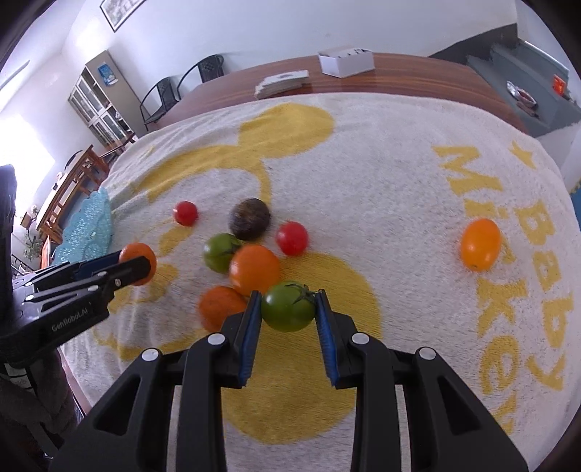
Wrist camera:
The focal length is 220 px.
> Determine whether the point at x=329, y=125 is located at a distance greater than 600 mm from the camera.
No.
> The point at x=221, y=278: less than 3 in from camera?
No.
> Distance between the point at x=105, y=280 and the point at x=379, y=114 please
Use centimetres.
~34.5 cm.
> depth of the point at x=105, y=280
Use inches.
~4.2 in.
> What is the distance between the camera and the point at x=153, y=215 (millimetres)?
~275 mm.
